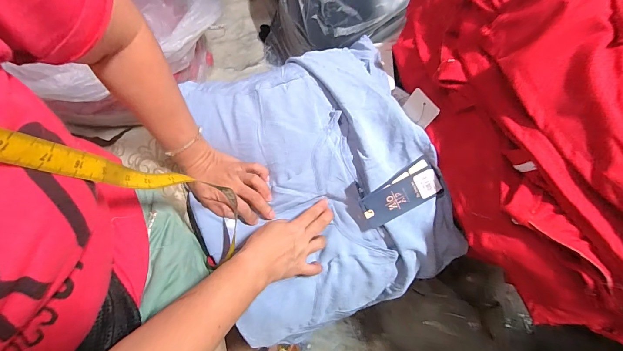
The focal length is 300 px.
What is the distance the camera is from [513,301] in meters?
0.778

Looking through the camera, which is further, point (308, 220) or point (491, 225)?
point (308, 220)

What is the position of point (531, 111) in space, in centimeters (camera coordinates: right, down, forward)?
(23.7, -6.9, 32.6)

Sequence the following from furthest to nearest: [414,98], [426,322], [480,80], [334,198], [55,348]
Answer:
[426,322], [334,198], [414,98], [480,80], [55,348]

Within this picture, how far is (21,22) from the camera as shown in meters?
0.186

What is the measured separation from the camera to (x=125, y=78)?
338mm

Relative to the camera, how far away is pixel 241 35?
105.1cm

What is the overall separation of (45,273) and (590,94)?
473mm

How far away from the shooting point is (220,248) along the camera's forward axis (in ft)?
1.419

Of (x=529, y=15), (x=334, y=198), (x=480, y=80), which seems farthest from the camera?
(x=334, y=198)

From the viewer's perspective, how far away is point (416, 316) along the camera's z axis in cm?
76.4

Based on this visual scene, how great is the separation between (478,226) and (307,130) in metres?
0.263

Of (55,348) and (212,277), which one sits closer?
(55,348)

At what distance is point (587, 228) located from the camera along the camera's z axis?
30.6cm

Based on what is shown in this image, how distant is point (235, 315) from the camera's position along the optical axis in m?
0.321

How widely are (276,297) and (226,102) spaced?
1.027 feet

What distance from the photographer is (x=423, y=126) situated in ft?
1.389

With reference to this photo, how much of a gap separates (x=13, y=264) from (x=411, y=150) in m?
0.417

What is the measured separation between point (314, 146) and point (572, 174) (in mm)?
304

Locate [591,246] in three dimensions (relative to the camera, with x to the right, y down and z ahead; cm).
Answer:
(28.2, 7.2, 30.6)

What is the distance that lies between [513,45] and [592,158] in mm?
142

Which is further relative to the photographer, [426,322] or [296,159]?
[426,322]

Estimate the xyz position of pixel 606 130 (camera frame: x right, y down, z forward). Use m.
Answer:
(0.279, -0.043, 0.288)
